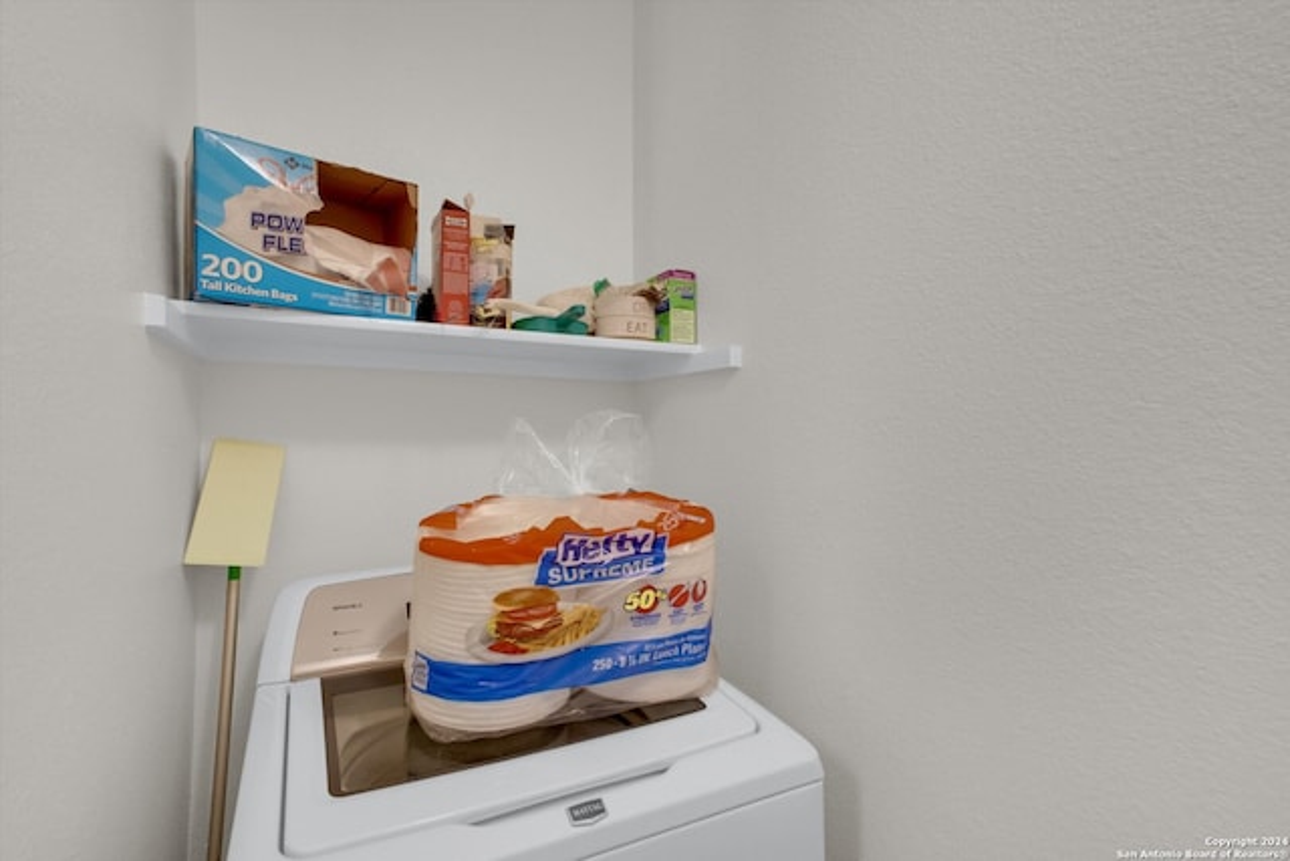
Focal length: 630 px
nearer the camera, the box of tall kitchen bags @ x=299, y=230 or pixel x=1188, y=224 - pixel x=1188, y=224
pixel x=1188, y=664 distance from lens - 0.565 m
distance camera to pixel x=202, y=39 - 1.102 m
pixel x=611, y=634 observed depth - 0.754 m
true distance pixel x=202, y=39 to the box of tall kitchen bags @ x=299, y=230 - 0.532 m
